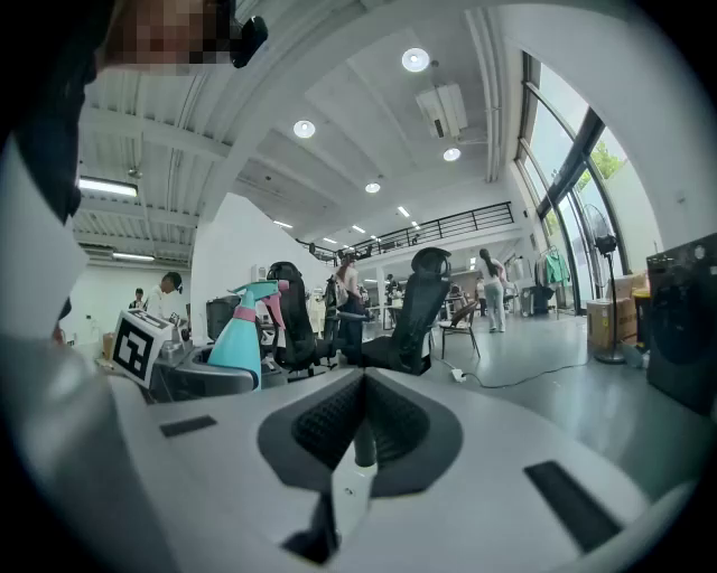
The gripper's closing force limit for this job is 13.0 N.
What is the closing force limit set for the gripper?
The gripper's closing force limit is 13.0 N.
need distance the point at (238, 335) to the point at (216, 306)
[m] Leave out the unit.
2.76
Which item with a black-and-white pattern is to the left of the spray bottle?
A white box-like marker
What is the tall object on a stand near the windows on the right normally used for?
Blowing air to cool people
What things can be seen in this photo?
There is a spray bottle, office chairs, a standing fan, cardboard boxes, ceiling lights, large windows and several people.
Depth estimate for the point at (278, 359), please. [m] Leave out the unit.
1.25
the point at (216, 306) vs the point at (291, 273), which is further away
point at (216, 306)
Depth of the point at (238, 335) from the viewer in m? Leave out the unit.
0.18
